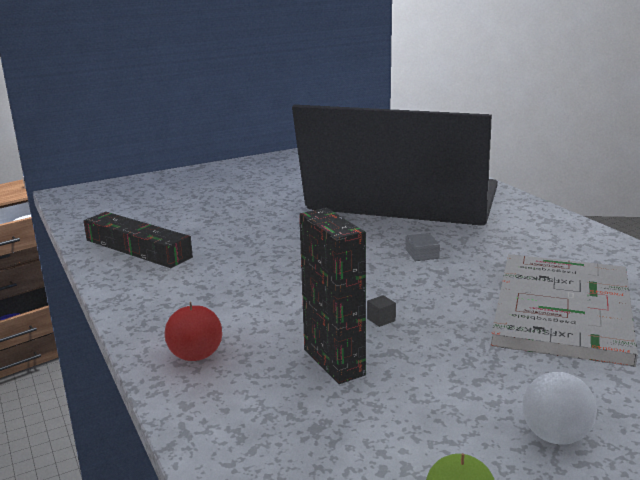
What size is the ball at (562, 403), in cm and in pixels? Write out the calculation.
Real size ≈ 6.7 cm
Endpoints: (534, 432), (584, 383)
Apparent size = √((584 − 534)² + (432 − 383)²) = 70 px
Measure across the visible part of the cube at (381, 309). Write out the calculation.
Real size ≈ 3.8 cm
Endpoints: (381, 296), (381, 325)
Apparent size = 325 − 296 = 29 px
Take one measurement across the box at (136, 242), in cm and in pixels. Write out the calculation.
Real size ≈ 5.7 cm
Endpoints: (133, 255), (142, 222)
Apparent size = √((142 − 133)² + (255 − 222)²) = 34 px
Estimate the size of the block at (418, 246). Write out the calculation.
Real size ≈ 5.4 cm
Endpoints: (405, 248), (439, 245)
Apparent size = √((439 − 405)² + (248 − 245)²) = 34 px
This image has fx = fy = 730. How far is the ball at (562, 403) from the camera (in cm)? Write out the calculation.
Distance from the camera = focal length × real size / apparent size = 730 × 6.7 / 70 = 69.9 cm
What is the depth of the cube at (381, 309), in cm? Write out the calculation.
Distance from the camera = focal length × real size / apparent size = 730 × 3.8 / 29 = 95.7 cm
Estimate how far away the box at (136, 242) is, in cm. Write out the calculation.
Distance from the camera = focal length × real size / apparent size = 730 × 5.7 / 34 = 122.4 cm
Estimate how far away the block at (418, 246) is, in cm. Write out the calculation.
Distance from the camera = focal length × real size / apparent size = 730 × 5.4 / 34 = 115.9 cm
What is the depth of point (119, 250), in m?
1.174
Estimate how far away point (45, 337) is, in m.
2.532
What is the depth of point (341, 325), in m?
0.793
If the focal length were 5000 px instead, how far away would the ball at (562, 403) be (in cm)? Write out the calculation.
Distance from the camera = focal length × real size / apparent size = 5000 × 6.7 / 70 = 478.6 cm
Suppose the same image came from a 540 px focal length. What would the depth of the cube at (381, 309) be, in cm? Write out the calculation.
Distance from the camera = focal length × real size / apparent size = 540 × 3.8 / 29 = 70.8 cm
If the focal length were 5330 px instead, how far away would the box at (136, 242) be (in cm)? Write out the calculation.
Distance from the camera = focal length × real size / apparent size = 5330 × 5.7 / 34 = 893.6 cm
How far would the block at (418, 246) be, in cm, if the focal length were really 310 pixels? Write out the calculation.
Distance from the camera = focal length × real size / apparent size = 310 × 5.4 / 34 = 49.2 cm
